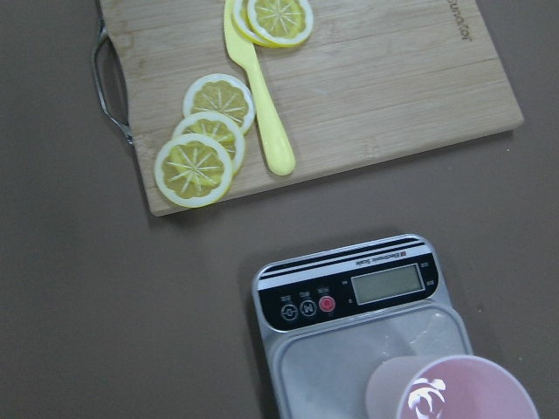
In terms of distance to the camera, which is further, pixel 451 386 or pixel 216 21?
pixel 216 21

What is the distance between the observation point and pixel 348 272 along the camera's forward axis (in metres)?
0.310

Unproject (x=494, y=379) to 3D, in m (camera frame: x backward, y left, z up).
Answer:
(-0.223, -0.118, -0.092)

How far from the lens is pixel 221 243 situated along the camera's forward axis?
0.327 meters

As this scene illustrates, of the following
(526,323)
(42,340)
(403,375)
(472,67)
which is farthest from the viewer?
(472,67)

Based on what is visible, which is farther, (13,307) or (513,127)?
(513,127)

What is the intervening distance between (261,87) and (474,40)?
0.202 meters

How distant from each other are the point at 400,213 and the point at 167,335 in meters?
0.213

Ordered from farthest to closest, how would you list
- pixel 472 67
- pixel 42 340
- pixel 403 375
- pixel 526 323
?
pixel 472 67 > pixel 526 323 > pixel 42 340 > pixel 403 375

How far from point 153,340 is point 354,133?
9.00 inches

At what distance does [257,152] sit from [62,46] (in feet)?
0.639

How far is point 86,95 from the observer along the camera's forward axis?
0.342 metres

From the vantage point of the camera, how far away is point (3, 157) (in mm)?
326

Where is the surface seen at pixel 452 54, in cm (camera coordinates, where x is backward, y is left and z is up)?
(-36.2, -15.3, 14.0)

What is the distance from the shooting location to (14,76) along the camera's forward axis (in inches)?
13.37

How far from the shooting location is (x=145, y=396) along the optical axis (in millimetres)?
300

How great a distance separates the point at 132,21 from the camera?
1.120 ft

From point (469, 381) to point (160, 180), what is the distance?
0.809 ft

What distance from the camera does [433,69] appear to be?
1.171 ft

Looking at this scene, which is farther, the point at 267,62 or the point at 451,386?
the point at 267,62

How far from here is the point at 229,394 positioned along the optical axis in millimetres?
305

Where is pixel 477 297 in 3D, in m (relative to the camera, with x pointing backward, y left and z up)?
(-0.338, -0.164, -0.071)

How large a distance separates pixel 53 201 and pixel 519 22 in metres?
0.457
